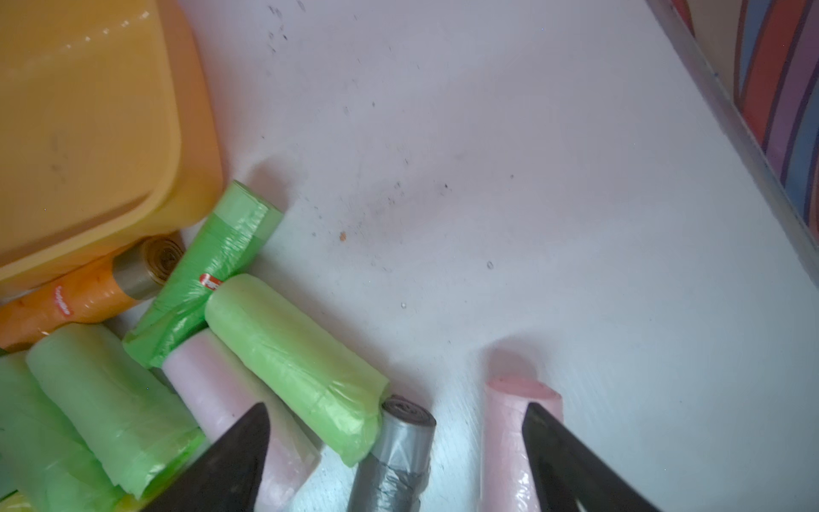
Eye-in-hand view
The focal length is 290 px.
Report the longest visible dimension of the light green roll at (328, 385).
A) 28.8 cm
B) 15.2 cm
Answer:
B) 15.2 cm
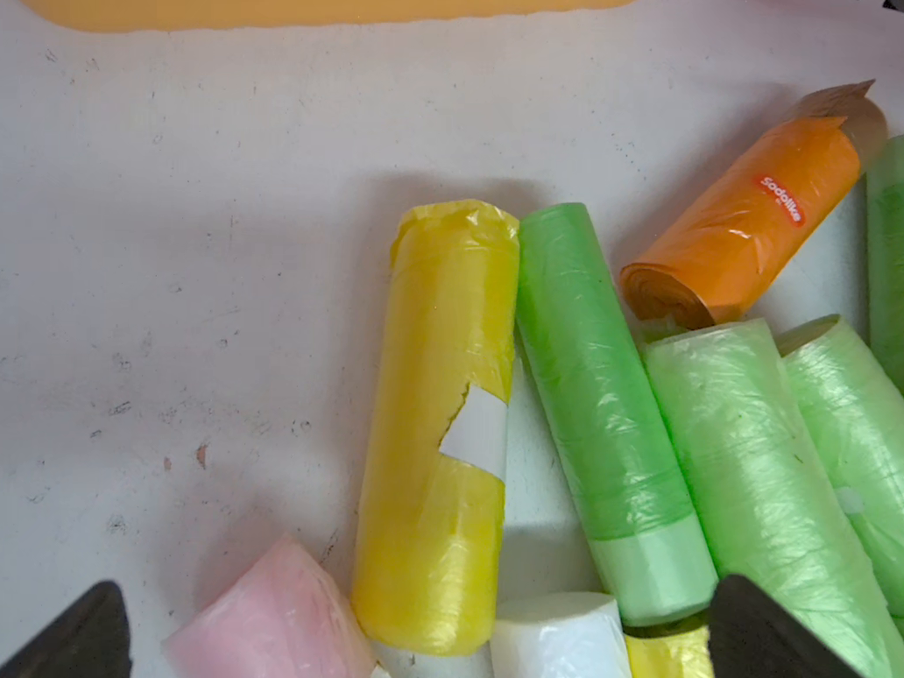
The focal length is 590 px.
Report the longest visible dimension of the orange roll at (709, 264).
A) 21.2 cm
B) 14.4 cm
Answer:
B) 14.4 cm
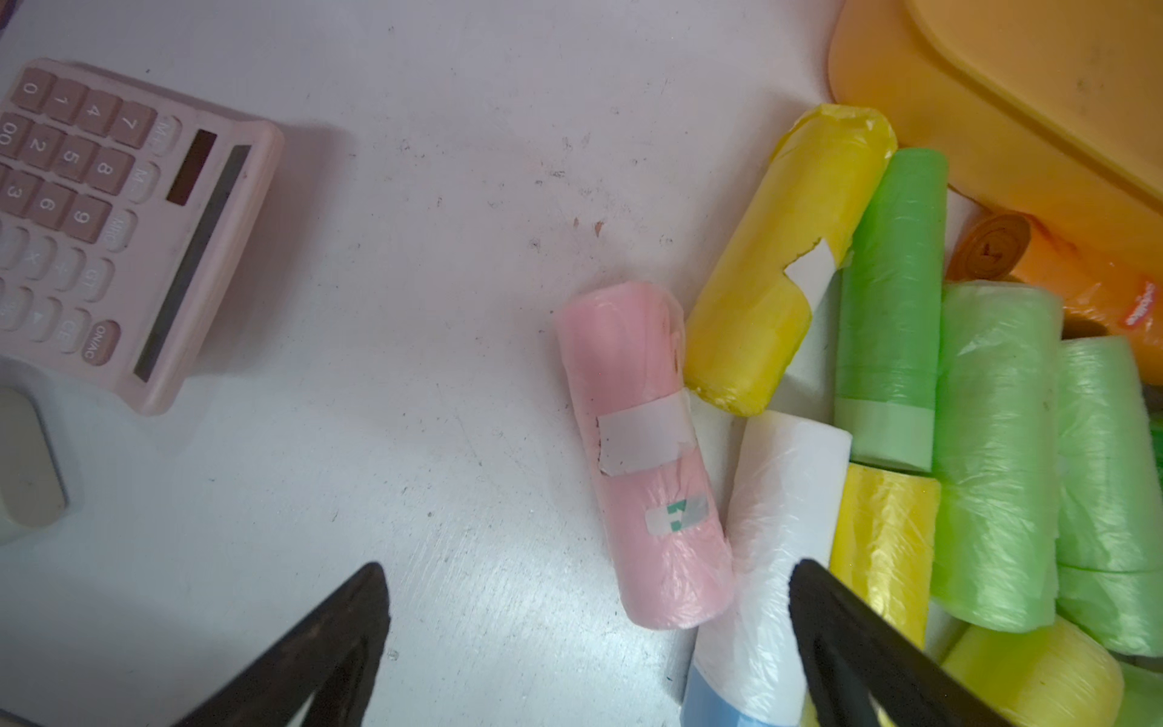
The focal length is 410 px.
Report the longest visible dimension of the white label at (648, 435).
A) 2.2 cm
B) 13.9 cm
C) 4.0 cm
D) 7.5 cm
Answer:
C) 4.0 cm
